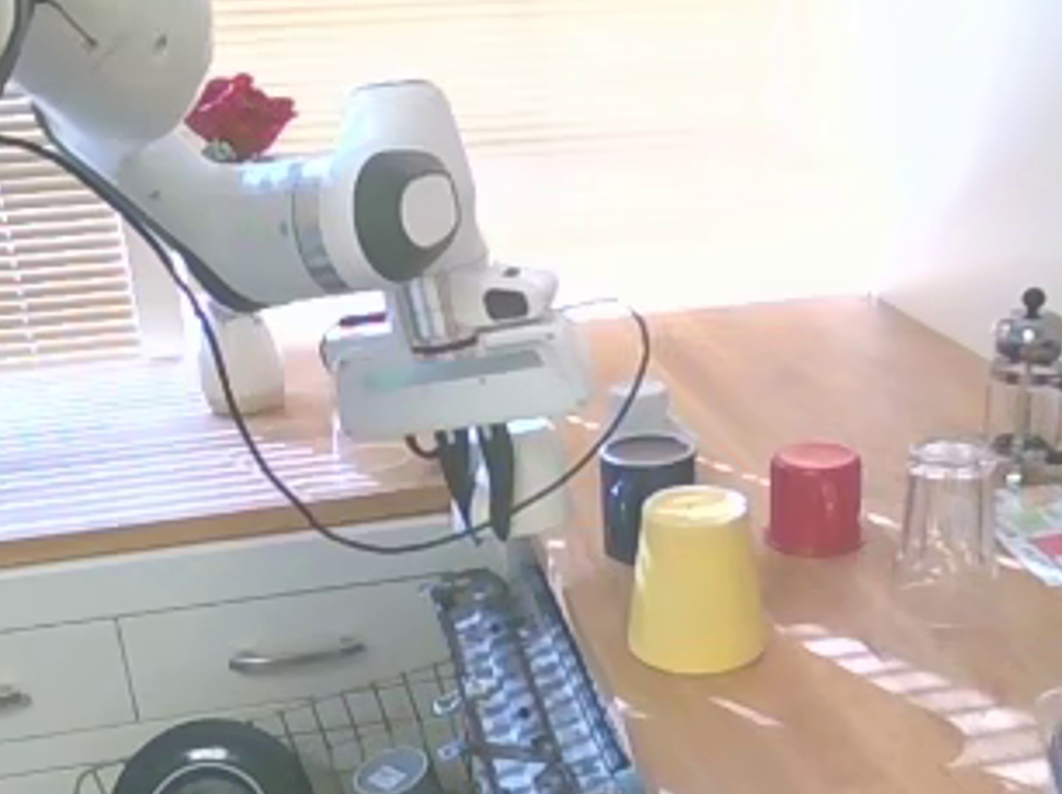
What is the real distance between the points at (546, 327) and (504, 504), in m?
0.155
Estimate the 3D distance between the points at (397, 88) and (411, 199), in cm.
9.7
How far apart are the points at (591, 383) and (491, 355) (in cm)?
7.8
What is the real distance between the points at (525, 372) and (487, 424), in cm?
5.7
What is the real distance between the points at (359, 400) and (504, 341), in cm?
13.0
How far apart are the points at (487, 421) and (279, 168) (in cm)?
24.6
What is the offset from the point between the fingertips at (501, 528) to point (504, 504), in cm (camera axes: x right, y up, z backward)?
0.4, 1.9, 2.2
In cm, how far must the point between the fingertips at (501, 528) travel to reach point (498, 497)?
3.4
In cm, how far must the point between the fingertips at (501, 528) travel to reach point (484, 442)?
7.9
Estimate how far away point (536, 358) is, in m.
0.999
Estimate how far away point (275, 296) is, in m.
0.923
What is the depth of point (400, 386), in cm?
103.0
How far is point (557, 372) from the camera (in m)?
0.997
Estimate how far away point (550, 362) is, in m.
0.995
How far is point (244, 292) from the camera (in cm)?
92.4
